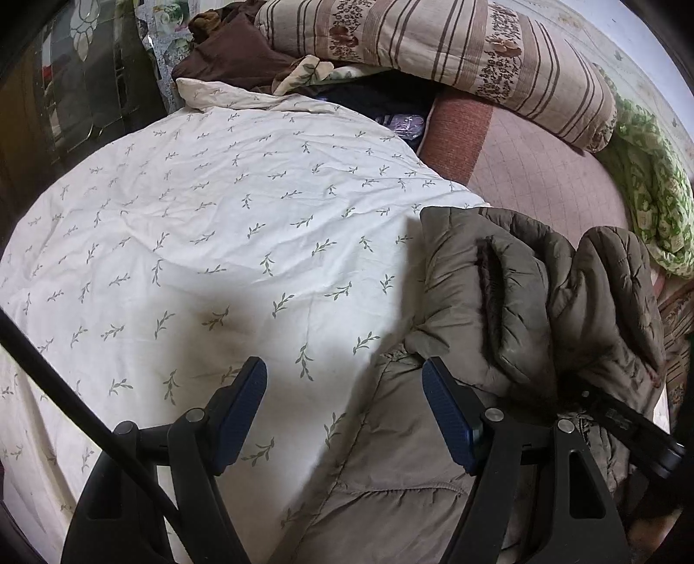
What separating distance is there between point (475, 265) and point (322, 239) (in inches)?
5.85

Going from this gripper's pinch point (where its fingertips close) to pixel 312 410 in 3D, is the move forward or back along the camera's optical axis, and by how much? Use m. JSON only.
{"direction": "forward", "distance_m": 0.042}

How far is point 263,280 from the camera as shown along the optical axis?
0.223 meters

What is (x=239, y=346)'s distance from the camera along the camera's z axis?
0.186 metres

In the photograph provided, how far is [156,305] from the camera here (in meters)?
0.185

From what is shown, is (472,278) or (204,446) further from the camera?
(472,278)

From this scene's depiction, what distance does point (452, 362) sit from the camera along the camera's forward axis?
172 millimetres

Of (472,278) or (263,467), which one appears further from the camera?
(472,278)

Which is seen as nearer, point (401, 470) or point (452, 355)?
point (401, 470)

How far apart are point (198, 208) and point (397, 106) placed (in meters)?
0.441

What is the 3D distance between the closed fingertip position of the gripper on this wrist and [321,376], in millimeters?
67

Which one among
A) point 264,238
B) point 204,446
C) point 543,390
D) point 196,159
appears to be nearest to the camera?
point 204,446

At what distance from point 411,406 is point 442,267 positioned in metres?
0.118

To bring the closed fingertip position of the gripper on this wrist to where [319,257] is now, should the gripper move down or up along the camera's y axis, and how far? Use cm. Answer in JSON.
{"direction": "up", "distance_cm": 6.6}

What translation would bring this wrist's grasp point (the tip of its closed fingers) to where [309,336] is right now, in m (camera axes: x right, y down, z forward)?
(-0.027, 0.001, 0.073)

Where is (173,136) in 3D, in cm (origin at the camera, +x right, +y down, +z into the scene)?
(-29.8, -26.6, 33.3)

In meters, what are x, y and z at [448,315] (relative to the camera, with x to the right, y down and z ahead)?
(0.076, 0.018, 0.187)

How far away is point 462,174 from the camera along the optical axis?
429mm

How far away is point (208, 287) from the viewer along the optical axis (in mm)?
207

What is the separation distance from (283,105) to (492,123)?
395mm

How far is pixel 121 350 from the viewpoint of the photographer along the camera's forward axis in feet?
0.504

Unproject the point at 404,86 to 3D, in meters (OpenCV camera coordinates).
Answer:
(0.124, -0.429, 0.433)

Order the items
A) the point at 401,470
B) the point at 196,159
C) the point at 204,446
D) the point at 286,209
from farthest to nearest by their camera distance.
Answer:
1. the point at 196,159
2. the point at 286,209
3. the point at 401,470
4. the point at 204,446

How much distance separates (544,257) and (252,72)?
557 mm

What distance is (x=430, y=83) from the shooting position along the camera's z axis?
409 mm

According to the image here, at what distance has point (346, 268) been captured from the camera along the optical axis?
25.0 cm

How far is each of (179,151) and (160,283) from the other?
10.62 inches
